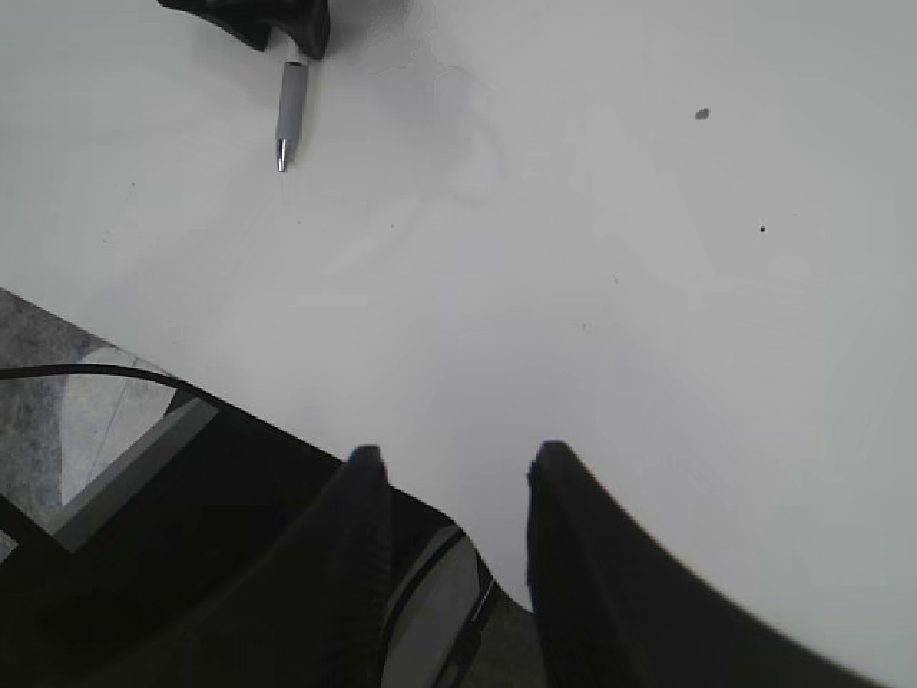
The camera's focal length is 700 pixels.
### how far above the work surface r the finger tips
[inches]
9.5 inches

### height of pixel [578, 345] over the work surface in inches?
0.0 inches

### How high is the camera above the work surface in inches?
14.2 inches

